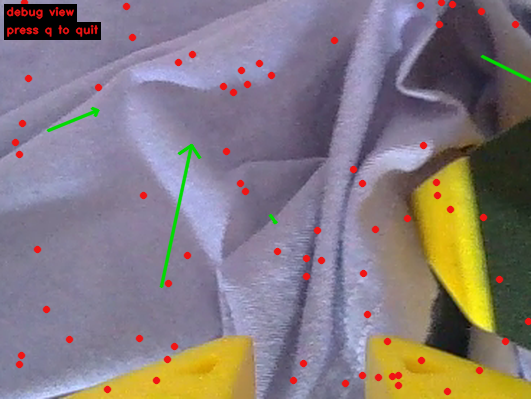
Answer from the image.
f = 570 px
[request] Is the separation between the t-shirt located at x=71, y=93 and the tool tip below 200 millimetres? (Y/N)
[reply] Y.
